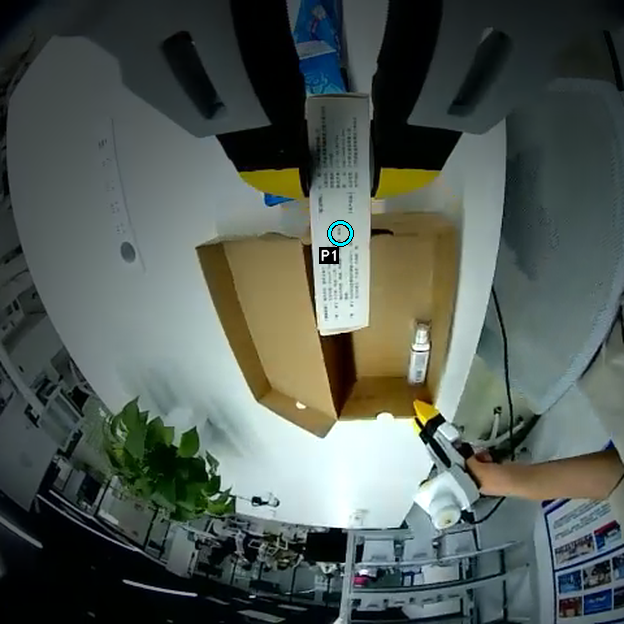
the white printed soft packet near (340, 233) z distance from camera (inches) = 4.7
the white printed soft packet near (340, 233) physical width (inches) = 1.0
